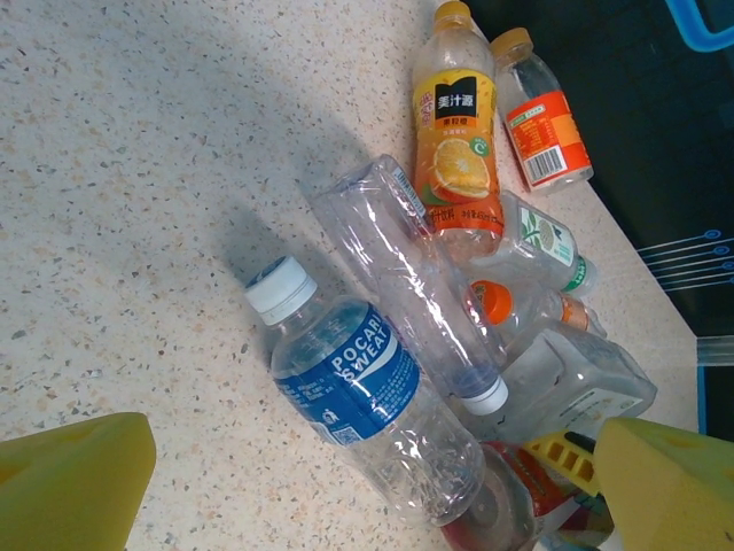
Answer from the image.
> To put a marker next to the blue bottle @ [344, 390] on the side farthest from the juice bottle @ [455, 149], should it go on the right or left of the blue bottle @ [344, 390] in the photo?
left
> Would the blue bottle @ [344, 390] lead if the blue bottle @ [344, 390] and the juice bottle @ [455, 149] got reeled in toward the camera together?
yes
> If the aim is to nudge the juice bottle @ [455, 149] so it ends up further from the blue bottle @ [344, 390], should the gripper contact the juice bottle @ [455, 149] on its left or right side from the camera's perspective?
left
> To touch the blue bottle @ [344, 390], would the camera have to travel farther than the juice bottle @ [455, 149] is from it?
no
